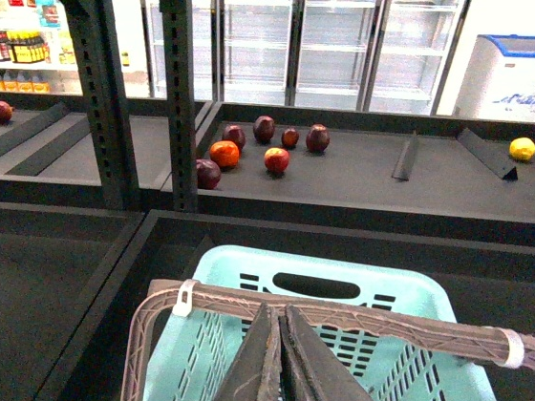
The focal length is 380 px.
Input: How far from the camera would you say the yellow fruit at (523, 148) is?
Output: 1.243 m.
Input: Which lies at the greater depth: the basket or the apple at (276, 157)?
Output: The apple.
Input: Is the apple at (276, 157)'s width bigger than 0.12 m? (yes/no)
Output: No.
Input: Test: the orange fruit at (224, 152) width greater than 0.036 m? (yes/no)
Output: Yes.
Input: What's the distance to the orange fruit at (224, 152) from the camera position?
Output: 1.119 m.
